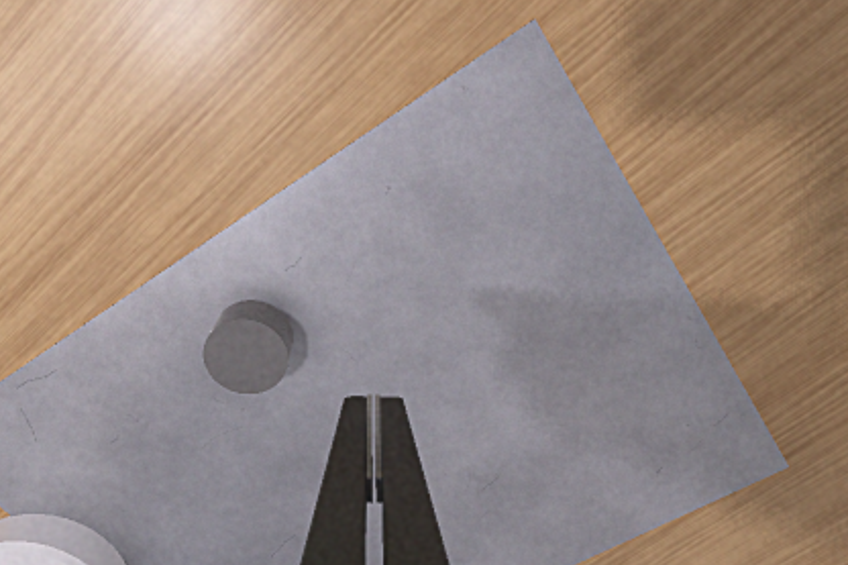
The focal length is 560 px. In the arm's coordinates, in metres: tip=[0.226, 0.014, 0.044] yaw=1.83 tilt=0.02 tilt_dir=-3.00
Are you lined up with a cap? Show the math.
Cap: at (249, 347)
Going straight down, the gripper lands at: (371, 246)
Gap right in the picture ≈ -0.054 m
Gap up in the picture ≈ -0.040 m
Picture right, in the arm's axes = (cos(yaw), sin(yaw)) = (cos(1.83), sin(1.83)) = (-0.256, 0.967)
Picture up, in the arm's axes = (-sin(yaw), cos(yaw)) = (-0.967, -0.256)
Move = gap right × picture right + gap up × picture up = -0.054 × (-0.256, 0.967) + (-0.040) × (-0.967, -0.256) = (0.053, -0.042) m
New position = tip + move = (0.226, 0.014) + (0.053, -0.042) = (0.279, -0.028) m
Distance to move = √(0.053² + (-0.042)²) = 0.068 m
Lined up (within 0.02 m)? 0.068 ≥ 0.02, so no
